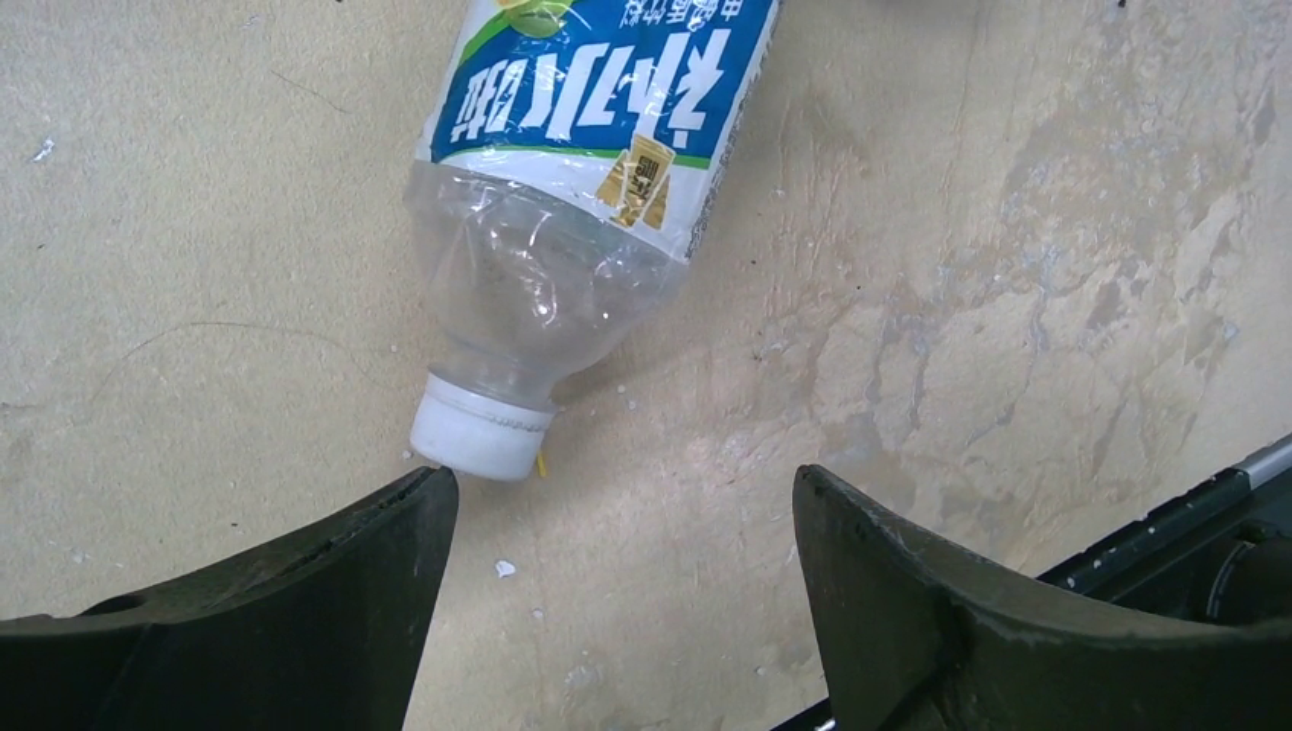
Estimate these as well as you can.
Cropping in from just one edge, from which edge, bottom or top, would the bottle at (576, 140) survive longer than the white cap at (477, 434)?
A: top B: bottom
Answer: B
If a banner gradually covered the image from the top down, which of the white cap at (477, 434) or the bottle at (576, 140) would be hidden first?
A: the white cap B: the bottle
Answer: B
